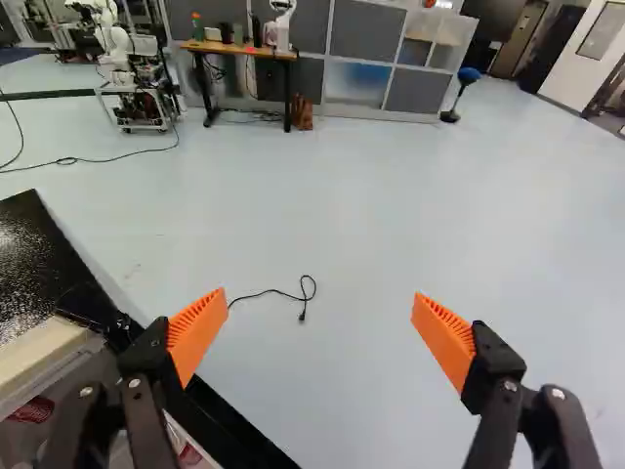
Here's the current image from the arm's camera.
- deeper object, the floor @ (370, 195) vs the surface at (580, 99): surface at (580, 99)
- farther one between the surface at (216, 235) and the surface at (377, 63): surface at (377, 63)
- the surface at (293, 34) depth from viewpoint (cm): 255
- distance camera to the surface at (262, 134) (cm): 260
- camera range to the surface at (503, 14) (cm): 450
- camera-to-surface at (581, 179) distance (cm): 272
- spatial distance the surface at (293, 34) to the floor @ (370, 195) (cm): 214
